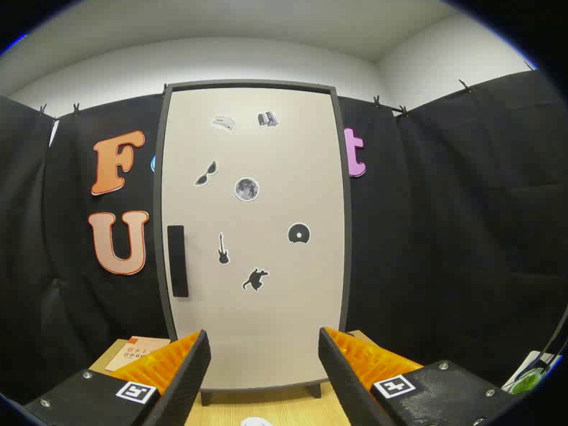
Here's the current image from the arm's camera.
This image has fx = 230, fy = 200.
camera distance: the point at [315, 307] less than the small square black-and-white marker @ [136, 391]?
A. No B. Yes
A
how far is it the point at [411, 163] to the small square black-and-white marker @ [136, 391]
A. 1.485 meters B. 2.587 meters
A
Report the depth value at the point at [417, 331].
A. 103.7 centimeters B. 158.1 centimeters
A
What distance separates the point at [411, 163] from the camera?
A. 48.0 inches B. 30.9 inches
A
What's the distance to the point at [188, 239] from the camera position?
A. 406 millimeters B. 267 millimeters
A
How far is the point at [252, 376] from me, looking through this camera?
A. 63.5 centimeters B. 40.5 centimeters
B
